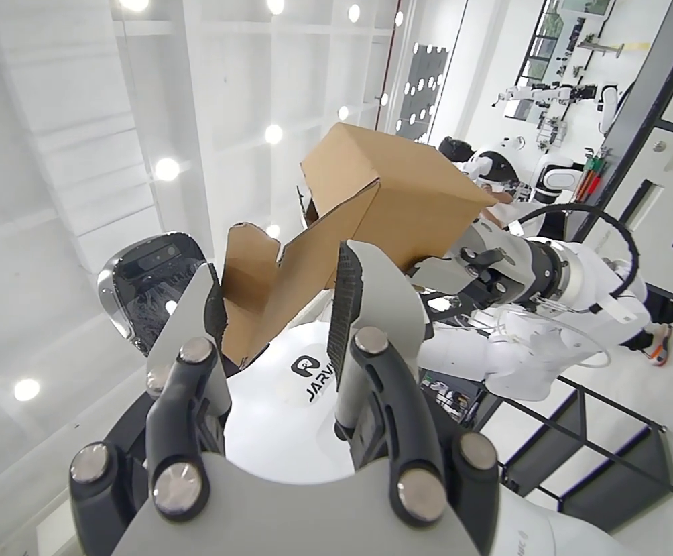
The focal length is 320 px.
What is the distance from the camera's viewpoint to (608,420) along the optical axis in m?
2.074

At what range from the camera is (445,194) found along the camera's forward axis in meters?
0.178

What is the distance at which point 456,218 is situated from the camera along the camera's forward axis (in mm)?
195

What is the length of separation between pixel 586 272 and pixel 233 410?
0.390 m

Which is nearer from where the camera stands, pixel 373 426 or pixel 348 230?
pixel 373 426

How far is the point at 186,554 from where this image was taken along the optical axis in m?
0.049

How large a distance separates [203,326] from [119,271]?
0.428 meters

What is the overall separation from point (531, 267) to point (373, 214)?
174mm

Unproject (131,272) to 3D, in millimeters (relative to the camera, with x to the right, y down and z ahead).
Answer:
(-295, -6, 434)

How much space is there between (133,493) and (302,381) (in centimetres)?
32.1

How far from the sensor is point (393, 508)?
58 millimetres

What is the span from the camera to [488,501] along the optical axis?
0.067m

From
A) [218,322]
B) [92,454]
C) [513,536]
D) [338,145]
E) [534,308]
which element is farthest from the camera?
[513,536]

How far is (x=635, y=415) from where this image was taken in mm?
1650

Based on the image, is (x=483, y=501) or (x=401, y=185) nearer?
(x=483, y=501)

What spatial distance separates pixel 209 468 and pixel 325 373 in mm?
337

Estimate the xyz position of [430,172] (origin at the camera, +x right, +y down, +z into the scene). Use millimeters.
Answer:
(53, -60, 190)

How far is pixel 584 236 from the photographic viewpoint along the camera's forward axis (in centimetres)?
88.7

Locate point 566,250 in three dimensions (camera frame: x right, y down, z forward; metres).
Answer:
(0.202, -0.024, 0.296)

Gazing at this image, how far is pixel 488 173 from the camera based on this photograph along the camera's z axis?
218.3cm

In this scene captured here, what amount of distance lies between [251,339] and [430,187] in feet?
0.392

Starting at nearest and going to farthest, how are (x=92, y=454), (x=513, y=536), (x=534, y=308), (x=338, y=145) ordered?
(x=92, y=454) → (x=338, y=145) → (x=534, y=308) → (x=513, y=536)
